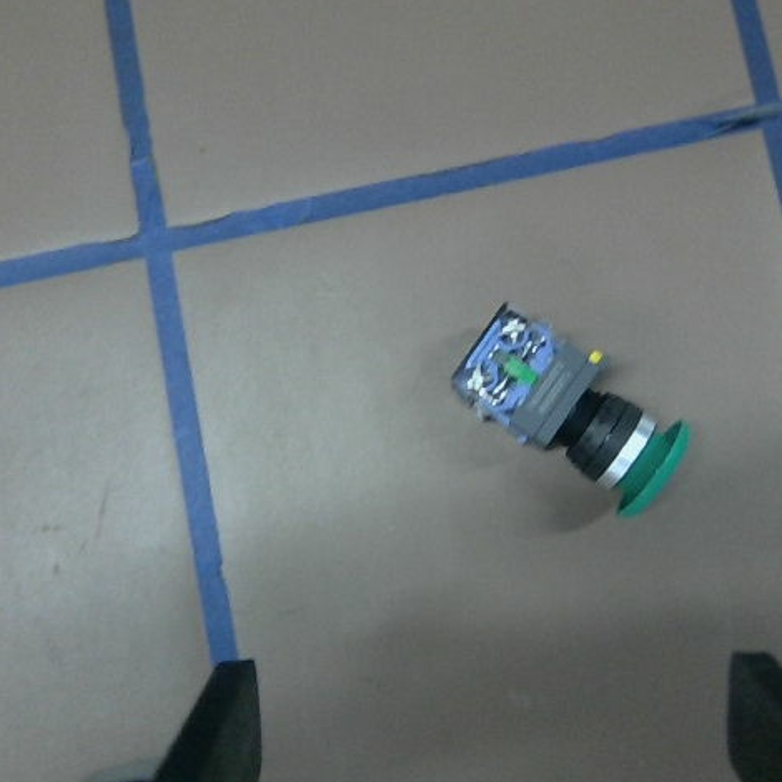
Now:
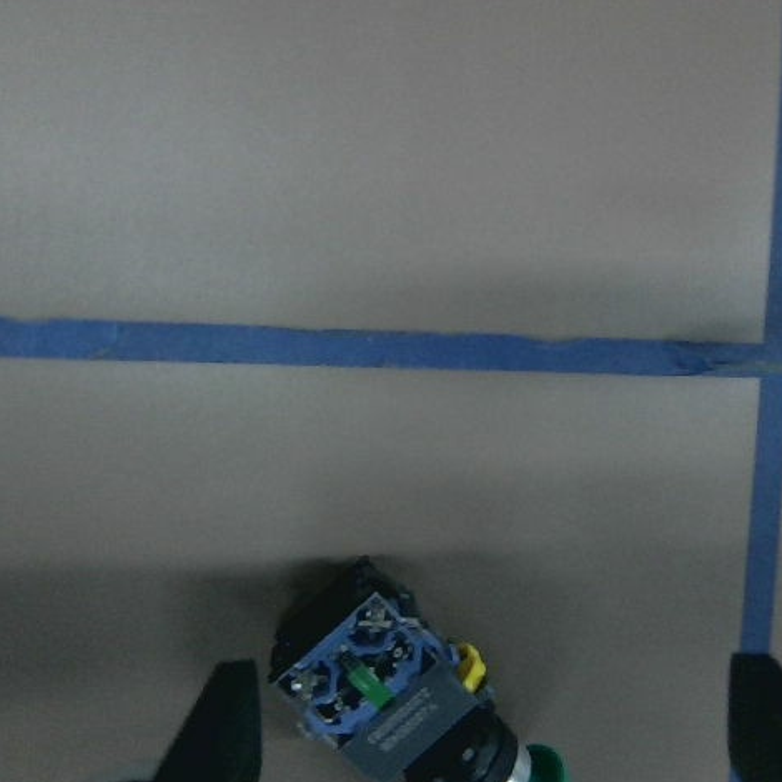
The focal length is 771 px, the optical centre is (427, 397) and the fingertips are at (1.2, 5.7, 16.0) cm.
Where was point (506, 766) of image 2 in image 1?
[630, 423]
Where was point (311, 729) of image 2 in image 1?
[488, 413]
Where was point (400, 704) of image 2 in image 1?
[545, 377]
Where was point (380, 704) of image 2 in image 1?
[530, 382]
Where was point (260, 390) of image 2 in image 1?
[406, 220]
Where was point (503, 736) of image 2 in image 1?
[626, 407]
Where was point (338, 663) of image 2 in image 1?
[494, 359]
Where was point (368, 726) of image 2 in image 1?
[526, 398]
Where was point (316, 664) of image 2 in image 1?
[480, 363]
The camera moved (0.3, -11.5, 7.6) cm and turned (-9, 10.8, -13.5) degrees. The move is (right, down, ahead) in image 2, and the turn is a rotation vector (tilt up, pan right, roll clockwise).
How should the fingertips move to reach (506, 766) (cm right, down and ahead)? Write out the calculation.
Match in image 1: (630, 423)
Lens distortion: small
With the camera's turn undone = (630, 423) rotated by (9, -10.8, 13.5) degrees = (484, 332)
Parallax in y = 332 - 766 = -434 px
Pixels from centre = 332 - 397 = -65 px
Depth = (focal length × move down - pixels from centre × move ahead) / parallax = (771 × (-11.5) - (-65) × 7.6) / (-434) = (-8866.5 - (-494)) / (-434) = -8372.5 / (-434) = 19.3 cm
Right of the camera = (x - centre x) × depth / focal length = (506 - 427) × 19.3 / 771 = 2.0 cm
Down from the camera = (y - centre y) × depth / focal length = (766 - 397) × 19.3 / 771 = 9.2 cm
Offset = (right, down, depth) - fingertips = (2.0, 9.2, 19.3) - (1.2, 5.7, 16.0) = (0.8, 3.5, 3.3) cm
Between the fingers? no
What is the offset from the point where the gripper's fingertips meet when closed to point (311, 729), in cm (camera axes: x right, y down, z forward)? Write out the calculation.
Match in image 1: (488, 413)
Lens distortion: small
With the camera's turn undone = (488, 413) rotated by (9, -10.8, 13.5) degrees = (352, 289)
Parallax in y = 289 - 729 = -440 px
Pixels from centre = 289 - 397 = -108 px
Depth = (focal length × move down - pixels from centre × move ahead) / parallax = (771 × (-11.5) - (-108) × 7.6) / (-440) = (-8866.5 - (-820.8)) / (-440) = -8045.7 / (-440) = 18.3 cm
Right of the camera = (x - centre x) × depth / focal length = (311 - 427) × 18.3 / 771 = -2.8 cm
Down from the camera = (y - centre y) × depth / focal length = (729 - 397) × 18.3 / 771 = 7.9 cm
Offset = (right, down, depth) - fingertips = (-2.8, 7.9, 18.3) - (1.2, 5.7, 16.0) = (-4.0, 2.2, 2.3) cm
Between the fingers? no
